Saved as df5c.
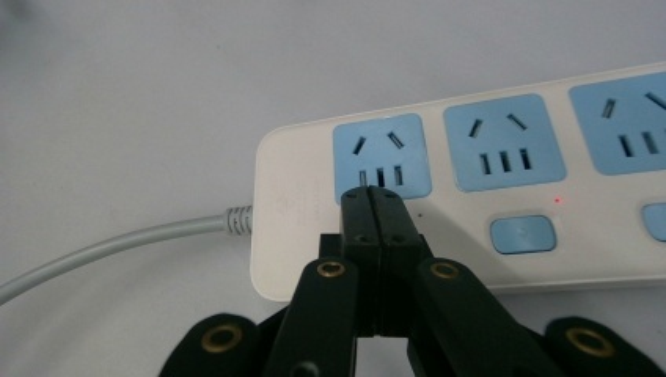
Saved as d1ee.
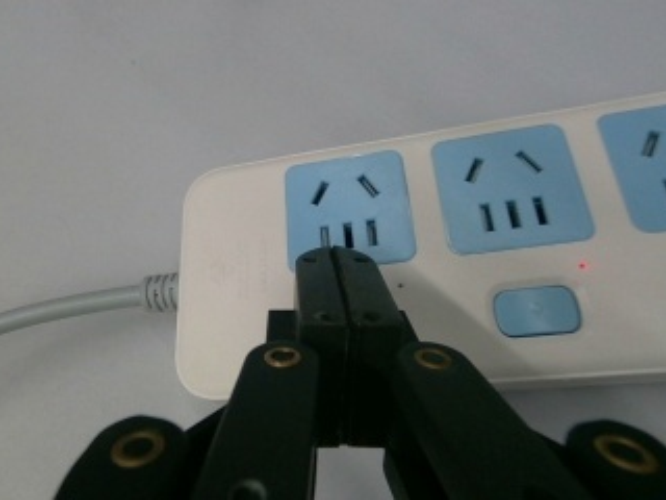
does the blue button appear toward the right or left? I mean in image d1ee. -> right
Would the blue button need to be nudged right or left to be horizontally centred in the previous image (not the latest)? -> left
